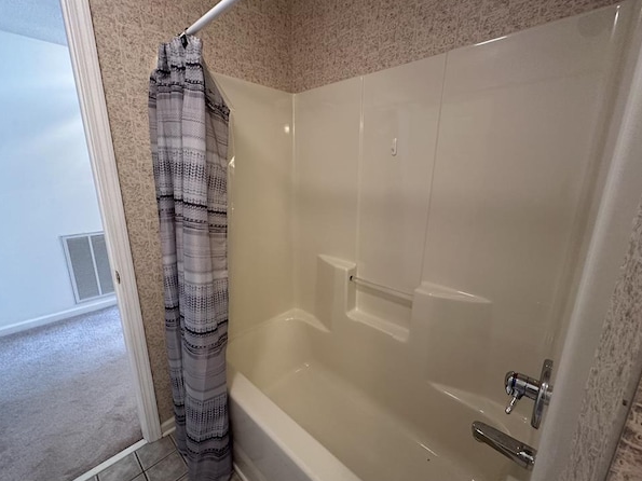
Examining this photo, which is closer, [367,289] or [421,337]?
[421,337]

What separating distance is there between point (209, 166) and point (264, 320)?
1.08 m

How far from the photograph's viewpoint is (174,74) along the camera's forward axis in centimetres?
92

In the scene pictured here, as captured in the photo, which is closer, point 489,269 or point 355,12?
point 489,269

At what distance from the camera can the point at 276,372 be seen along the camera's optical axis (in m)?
1.58

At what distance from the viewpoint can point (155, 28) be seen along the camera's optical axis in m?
1.04

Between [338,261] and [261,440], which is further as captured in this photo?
[338,261]

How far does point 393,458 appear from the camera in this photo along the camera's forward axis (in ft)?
3.75

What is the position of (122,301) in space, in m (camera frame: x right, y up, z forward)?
(-0.87, -0.27, 1.11)

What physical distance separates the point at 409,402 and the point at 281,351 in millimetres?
805

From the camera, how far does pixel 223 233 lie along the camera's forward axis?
100 centimetres

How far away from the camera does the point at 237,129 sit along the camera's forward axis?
4.36 ft

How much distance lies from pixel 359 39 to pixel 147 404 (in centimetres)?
206

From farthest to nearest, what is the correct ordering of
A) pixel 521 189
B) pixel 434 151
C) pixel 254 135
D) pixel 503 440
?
1. pixel 254 135
2. pixel 434 151
3. pixel 521 189
4. pixel 503 440

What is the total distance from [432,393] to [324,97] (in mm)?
1584

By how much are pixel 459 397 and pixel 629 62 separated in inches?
48.1

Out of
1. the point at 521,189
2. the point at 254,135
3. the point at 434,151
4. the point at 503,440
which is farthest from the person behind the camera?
the point at 254,135

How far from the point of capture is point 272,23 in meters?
1.41

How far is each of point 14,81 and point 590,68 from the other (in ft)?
11.1

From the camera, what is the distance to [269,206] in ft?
5.10

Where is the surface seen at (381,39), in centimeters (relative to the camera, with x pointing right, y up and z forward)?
(27, 92, 116)

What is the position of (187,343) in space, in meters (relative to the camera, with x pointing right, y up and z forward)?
(-0.53, -0.41, 0.99)

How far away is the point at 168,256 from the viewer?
104cm
